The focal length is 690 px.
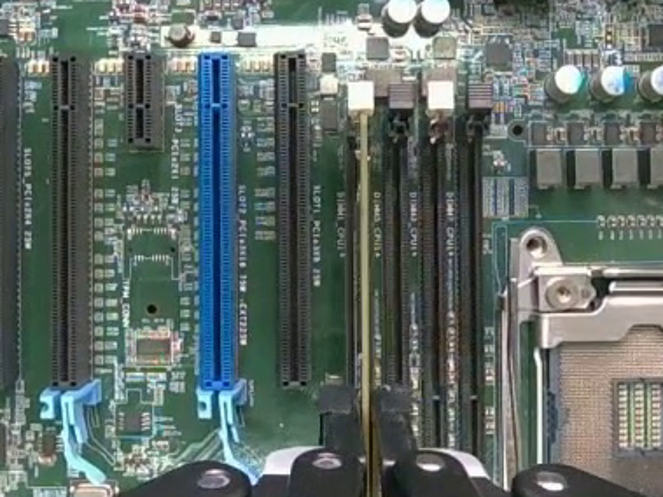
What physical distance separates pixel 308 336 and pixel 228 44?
8.5 cm

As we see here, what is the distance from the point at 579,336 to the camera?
0.19 meters

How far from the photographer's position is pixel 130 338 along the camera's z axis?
0.20m

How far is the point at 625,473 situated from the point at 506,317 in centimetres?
5.5

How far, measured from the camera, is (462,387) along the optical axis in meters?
0.20

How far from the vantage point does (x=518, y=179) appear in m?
0.19

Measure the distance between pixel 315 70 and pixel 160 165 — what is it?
0.05 meters

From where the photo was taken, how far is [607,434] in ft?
0.64

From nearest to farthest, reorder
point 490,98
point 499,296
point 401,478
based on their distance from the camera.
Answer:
point 401,478 → point 490,98 → point 499,296

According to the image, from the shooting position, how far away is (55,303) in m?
0.19

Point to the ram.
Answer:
(366, 289)

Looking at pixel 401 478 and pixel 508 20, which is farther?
pixel 508 20

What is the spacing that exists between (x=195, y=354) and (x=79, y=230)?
1.86 inches

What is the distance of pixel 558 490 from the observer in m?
0.10

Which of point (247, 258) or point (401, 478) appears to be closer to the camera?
point (401, 478)

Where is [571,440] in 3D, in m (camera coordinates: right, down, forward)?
(0.066, 0.053, 0.196)

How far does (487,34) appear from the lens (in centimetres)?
19.2

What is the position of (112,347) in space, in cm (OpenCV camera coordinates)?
(-6.2, 2.8, 19.6)
